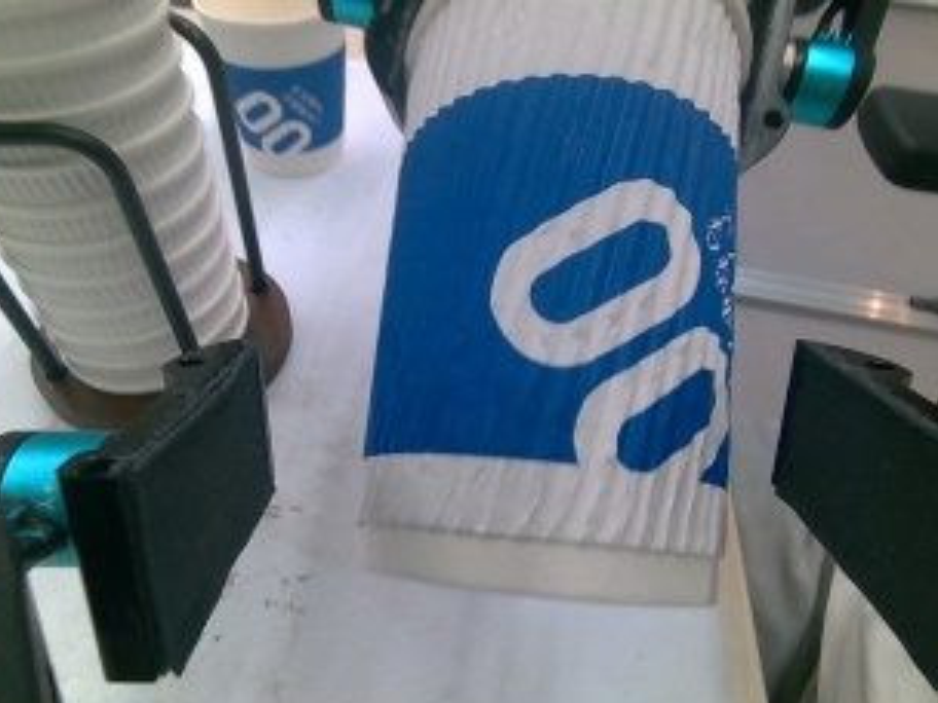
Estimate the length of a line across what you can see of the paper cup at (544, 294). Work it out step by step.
Physical size ≈ 4.9 cm
Endpoints: (388, 288), (733, 303)
Size in pixels = √((733 - 388)² + (303 - 288)²) = 345 px
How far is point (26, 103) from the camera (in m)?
0.18
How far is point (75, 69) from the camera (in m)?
0.18
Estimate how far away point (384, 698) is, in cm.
20.7
